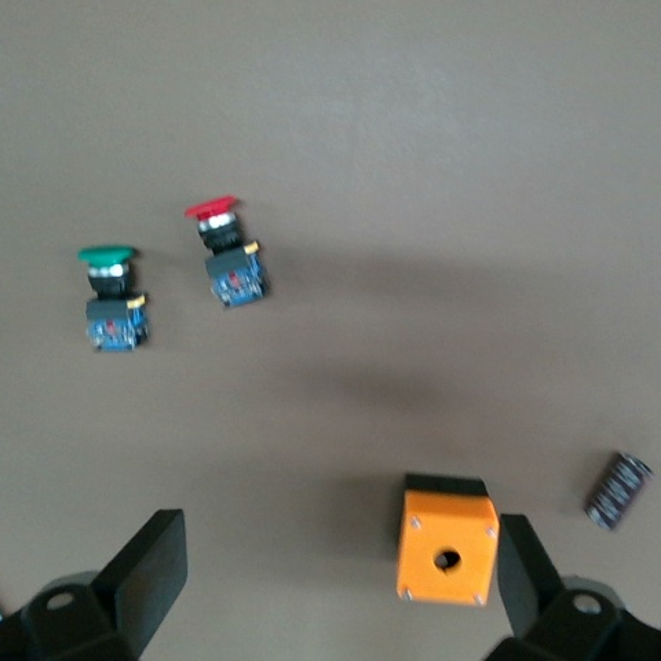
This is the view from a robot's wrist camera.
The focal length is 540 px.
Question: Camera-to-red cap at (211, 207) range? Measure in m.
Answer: 0.377 metres

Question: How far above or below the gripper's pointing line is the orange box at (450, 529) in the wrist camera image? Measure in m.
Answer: down by 0.122 metres

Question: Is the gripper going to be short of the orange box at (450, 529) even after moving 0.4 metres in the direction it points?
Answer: no

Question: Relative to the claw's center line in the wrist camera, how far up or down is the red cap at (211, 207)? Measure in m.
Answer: up by 0.123 metres

